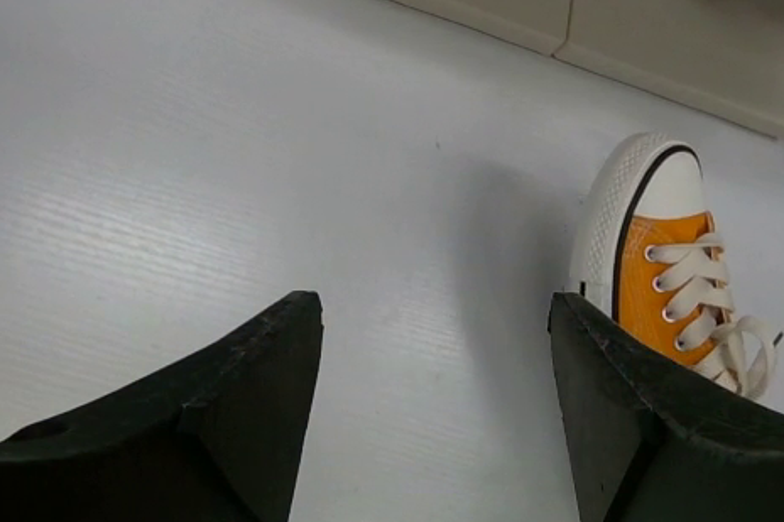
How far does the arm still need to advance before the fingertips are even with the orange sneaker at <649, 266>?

11.8 cm

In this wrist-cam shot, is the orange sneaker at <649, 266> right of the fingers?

Yes

